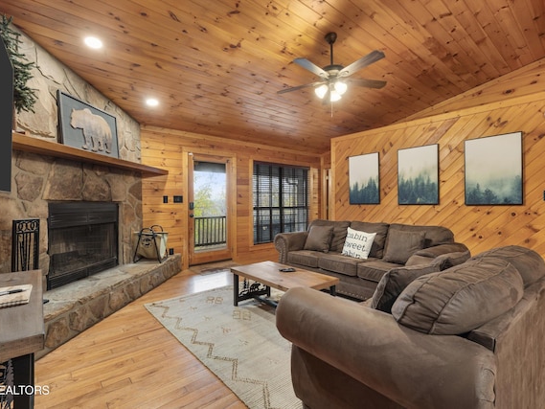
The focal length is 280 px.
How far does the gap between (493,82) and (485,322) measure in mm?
4969

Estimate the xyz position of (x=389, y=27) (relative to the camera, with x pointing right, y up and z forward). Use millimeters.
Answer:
(1190, 1807, 2827)

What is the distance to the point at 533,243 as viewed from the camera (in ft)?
10.6

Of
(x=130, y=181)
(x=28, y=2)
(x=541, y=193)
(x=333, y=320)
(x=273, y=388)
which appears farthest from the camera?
(x=130, y=181)

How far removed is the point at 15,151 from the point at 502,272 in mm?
3432

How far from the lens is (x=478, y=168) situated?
357cm

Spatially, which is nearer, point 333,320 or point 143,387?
point 333,320

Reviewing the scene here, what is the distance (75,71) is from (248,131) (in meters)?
2.84

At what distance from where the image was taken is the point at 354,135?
483 cm

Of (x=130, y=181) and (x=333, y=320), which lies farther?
(x=130, y=181)

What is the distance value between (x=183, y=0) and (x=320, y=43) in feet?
4.67

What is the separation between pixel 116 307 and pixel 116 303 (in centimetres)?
5

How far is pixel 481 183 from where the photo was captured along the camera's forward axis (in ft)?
11.6

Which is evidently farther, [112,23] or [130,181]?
[130,181]

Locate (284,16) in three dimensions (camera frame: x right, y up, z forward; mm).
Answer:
(112, 1706, 2507)

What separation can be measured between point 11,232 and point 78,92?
5.37ft

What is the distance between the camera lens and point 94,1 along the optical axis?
2117mm

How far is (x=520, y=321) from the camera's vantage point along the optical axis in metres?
1.07

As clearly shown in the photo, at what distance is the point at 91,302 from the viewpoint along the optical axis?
2.59 m

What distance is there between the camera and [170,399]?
5.37ft

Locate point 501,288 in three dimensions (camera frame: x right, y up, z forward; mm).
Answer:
(853, -314, 1039)

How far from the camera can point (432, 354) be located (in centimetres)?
88

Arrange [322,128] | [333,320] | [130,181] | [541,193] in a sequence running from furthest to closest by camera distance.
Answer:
[322,128], [130,181], [541,193], [333,320]
